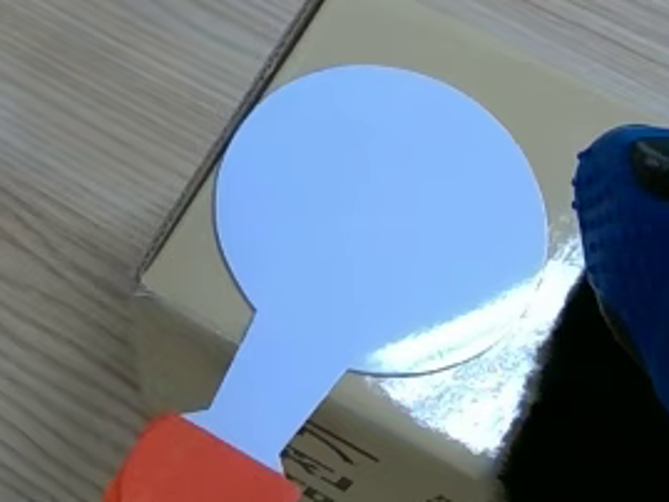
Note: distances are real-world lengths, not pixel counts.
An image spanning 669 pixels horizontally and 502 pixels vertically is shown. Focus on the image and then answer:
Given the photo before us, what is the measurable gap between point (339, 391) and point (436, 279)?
3.0 centimetres

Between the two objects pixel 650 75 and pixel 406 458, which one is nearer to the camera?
pixel 406 458

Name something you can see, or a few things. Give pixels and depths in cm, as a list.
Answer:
- orange-taped handle (207,500): 17.6 cm
- white paddle (379,219): 20.3 cm

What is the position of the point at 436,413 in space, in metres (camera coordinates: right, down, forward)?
(0.019, 0.030, 0.190)

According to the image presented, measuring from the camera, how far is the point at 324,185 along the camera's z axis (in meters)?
0.205

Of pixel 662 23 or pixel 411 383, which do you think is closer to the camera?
pixel 411 383

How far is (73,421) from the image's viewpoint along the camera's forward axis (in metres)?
0.280

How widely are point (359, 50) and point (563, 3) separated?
0.175 m

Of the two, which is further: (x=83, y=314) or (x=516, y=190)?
(x=83, y=314)

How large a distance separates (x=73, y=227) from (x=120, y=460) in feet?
0.242

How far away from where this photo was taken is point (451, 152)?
211mm

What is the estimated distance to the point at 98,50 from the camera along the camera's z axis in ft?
1.076

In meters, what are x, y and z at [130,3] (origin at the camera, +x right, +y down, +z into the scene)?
(-0.073, -0.088, 0.338)

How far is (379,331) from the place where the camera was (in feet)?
0.636

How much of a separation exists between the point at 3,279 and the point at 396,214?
0.145 meters

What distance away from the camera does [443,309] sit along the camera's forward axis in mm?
197

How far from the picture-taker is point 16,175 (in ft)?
1.004

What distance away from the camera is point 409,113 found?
21.4cm
